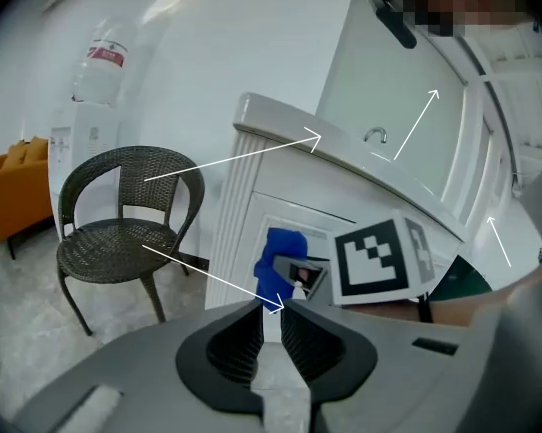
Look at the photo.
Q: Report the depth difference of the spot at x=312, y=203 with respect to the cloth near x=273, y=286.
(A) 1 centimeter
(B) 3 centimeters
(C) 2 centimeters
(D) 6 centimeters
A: D
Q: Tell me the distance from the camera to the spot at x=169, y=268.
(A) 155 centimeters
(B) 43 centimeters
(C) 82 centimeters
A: C
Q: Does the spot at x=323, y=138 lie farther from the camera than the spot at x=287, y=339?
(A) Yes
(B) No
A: A
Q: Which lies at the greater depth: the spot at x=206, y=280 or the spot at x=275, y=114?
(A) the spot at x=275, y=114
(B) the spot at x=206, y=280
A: B
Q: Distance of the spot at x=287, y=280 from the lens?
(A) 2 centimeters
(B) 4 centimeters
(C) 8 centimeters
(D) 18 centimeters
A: D
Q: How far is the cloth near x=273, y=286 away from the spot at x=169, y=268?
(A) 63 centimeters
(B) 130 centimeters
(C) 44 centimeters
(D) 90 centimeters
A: D
